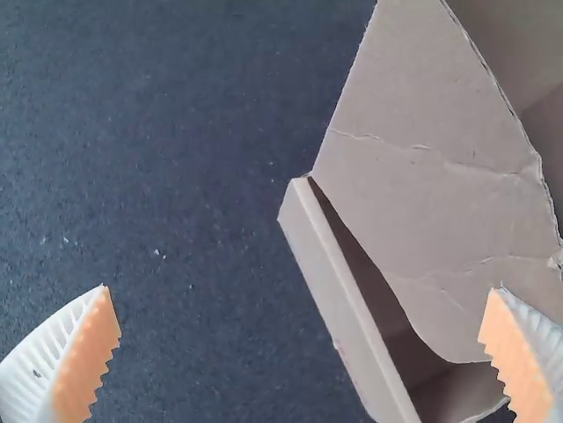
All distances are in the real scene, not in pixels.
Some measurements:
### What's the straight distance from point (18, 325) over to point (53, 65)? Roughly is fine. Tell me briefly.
Straight line: 176 millimeters.

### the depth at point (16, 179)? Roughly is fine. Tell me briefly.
Estimated at 260 millimeters.

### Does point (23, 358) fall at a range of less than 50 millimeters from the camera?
no

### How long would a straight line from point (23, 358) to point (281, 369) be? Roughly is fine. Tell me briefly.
~186 millimeters

